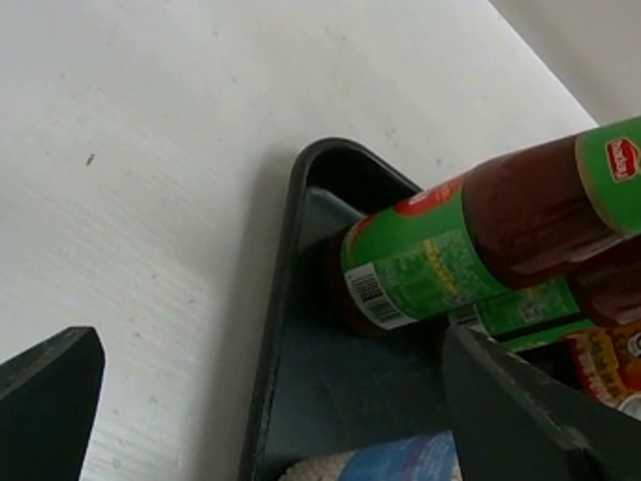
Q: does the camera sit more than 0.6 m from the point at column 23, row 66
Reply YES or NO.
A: NO
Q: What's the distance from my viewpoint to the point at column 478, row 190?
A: The point at column 478, row 190 sits about 0.282 m away.
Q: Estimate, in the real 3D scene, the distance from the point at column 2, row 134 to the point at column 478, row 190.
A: Estimated: 0.174 m.
